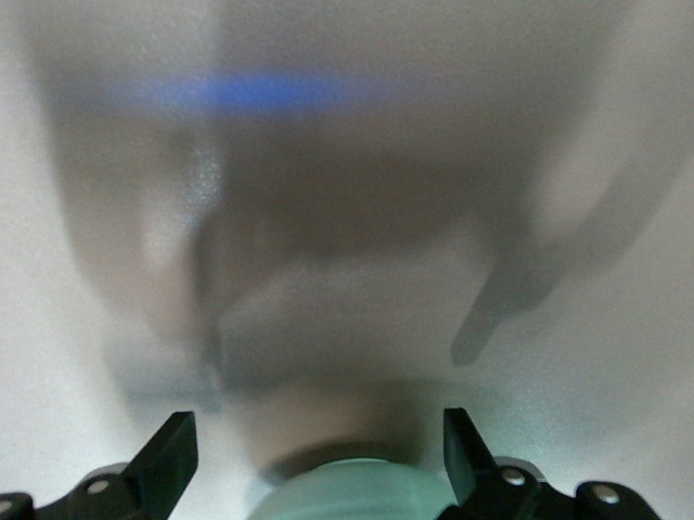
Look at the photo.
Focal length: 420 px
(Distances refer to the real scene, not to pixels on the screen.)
range point <669, 350> to point <451, 289> - 103 mm
larger camera distance point <164, 179> or point <235, 374> - point <235, 374>
point <669, 350> z-depth - 166 mm
